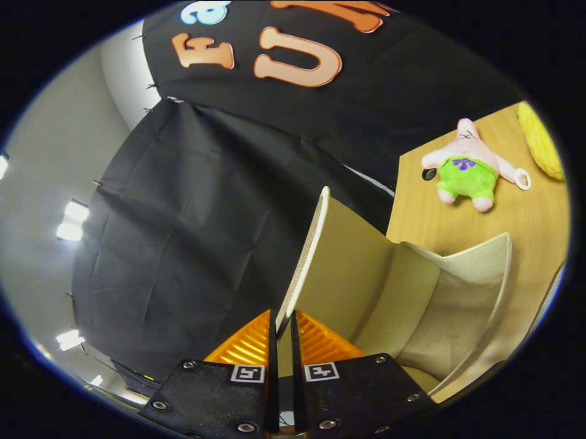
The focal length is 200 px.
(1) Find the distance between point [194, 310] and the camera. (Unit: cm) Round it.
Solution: Depth: 71 cm.
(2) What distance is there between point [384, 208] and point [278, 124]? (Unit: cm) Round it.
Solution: It comes to 74 cm.
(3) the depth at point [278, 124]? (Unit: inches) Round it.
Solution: I'd estimate 35 in.
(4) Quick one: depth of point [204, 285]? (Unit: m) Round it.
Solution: 0.75 m or so.
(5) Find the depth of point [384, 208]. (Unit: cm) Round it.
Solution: Approximately 102 cm.
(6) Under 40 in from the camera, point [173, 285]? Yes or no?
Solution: Yes
